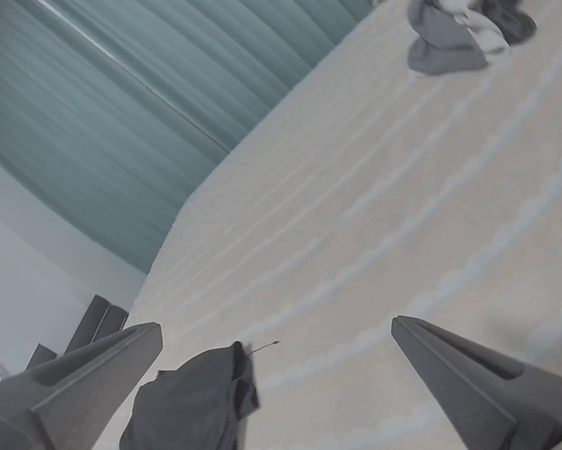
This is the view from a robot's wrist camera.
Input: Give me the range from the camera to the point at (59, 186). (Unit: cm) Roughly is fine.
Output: 175 cm
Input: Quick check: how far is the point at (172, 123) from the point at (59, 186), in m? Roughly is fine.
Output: 1.29 m
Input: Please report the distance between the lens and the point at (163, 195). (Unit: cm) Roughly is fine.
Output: 187 cm
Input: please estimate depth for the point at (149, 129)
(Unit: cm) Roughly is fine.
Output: 154 cm
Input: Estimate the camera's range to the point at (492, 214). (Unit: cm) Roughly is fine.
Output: 17 cm
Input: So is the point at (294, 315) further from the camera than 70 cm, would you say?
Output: no
